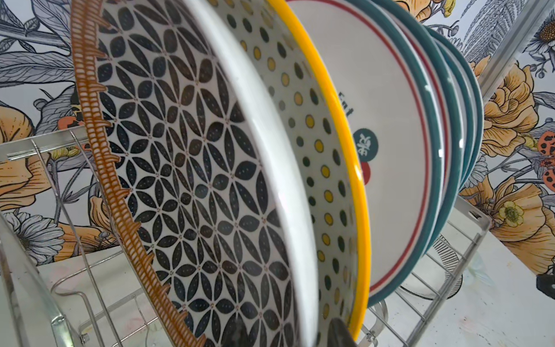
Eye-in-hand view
From the viewpoint of this photo, pixel (x=83, y=25) is 15.4 cm away.
A string stretched from pixel (x=471, y=317) to pixel (x=93, y=134) would measure 68.4 cm.
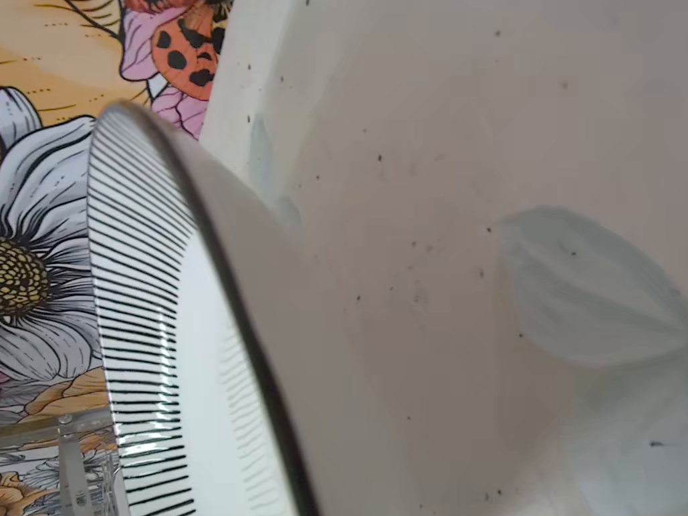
From the viewpoint of this photo, pixel (x=204, y=437) is 19.0 cm away.
A string stretched from pixel (x=204, y=437) to pixel (x=590, y=375) would measure 15.3 cm.
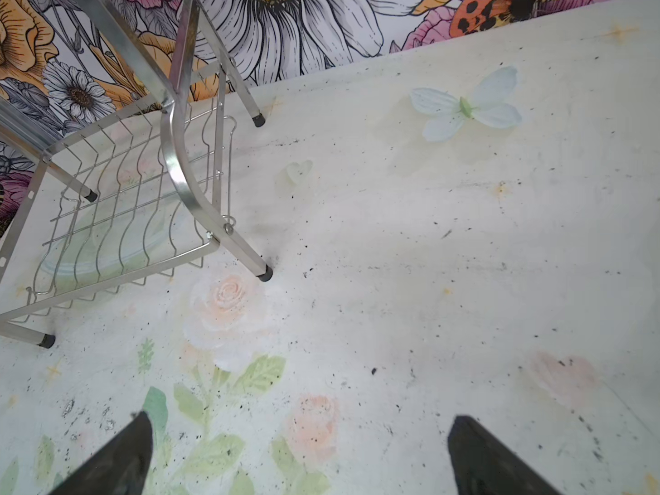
From the viewpoint of this photo, pixel (x=158, y=226) is 39.5 cm away.
A string stretched from pixel (x=181, y=74) to pixel (x=545, y=35) would measure 37.3 cm.
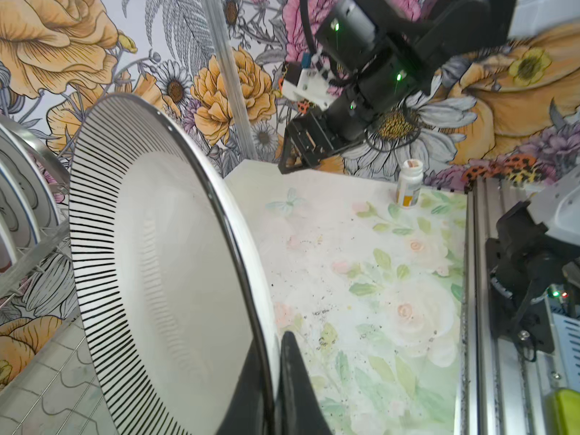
From the viewpoint of this photo, pixel (x=82, y=116) is 47.2 cm away.
A string stretched from pixel (x=206, y=40) to pixel (x=22, y=337) would measure 81.0 cm.
